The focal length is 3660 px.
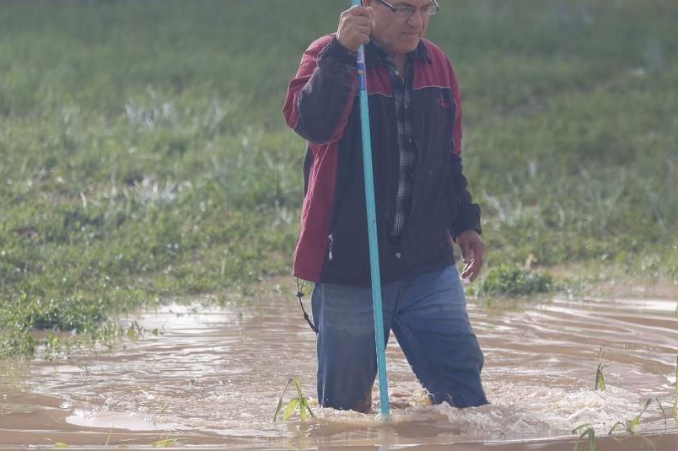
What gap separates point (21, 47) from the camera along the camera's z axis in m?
22.0

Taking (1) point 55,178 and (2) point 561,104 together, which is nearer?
(1) point 55,178

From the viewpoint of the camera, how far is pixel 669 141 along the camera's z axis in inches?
791

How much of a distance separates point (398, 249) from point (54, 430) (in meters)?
1.21

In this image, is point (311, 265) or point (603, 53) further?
point (603, 53)

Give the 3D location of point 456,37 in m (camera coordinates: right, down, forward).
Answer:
(0.78, -1.25, 24.40)

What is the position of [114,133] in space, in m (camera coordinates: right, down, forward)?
(-1.17, -0.48, 19.14)

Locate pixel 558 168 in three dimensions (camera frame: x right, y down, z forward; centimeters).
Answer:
(115, -30, 1919)

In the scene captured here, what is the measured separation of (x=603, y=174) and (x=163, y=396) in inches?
278

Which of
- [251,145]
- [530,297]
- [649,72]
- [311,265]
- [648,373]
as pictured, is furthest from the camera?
[649,72]

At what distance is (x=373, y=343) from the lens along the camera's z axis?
1123 cm

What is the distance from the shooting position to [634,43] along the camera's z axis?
24039 millimetres

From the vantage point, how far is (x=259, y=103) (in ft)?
68.0

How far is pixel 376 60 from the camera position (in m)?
10.9

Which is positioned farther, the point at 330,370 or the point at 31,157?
the point at 31,157

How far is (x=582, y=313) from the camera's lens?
15.1 metres

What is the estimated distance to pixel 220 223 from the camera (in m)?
17.1

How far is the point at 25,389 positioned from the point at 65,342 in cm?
139

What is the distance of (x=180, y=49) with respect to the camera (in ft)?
75.4

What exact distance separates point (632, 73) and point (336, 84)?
12.3 metres

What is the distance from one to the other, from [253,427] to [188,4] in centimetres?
1518

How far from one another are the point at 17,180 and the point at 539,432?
680cm

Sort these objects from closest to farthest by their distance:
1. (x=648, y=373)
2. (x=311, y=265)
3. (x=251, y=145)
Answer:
1. (x=311, y=265)
2. (x=648, y=373)
3. (x=251, y=145)
